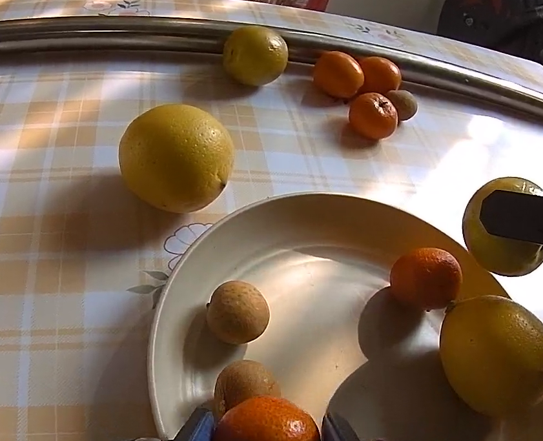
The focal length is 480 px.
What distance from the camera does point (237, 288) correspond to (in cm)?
19.9

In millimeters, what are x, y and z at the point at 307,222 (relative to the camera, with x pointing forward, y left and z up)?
(255, -19, -1)

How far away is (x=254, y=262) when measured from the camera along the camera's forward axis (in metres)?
0.239

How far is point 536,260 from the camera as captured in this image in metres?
0.191

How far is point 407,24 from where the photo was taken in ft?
5.010

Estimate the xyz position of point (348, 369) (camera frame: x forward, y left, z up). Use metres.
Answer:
(0.219, -0.037, -0.070)

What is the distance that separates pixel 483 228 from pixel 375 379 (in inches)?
3.46

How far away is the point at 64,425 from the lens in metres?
0.172

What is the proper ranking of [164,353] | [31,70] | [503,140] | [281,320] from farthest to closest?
[503,140]
[31,70]
[281,320]
[164,353]

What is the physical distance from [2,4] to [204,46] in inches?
8.92

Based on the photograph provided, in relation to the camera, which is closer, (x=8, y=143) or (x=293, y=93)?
(x=8, y=143)

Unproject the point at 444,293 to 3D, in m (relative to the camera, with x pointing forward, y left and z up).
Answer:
(0.228, -0.086, -0.034)

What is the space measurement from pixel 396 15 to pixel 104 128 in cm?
145.7

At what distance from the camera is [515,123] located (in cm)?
45.4

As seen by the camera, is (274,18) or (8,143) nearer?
(8,143)

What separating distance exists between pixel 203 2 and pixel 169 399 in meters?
0.413

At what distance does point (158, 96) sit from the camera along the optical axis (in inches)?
12.81

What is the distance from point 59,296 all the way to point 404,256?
0.171 m

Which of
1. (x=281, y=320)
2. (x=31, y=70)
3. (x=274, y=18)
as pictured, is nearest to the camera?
(x=281, y=320)

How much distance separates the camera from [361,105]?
340mm

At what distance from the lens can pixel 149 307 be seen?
0.218 metres

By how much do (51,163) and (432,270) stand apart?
0.718 feet
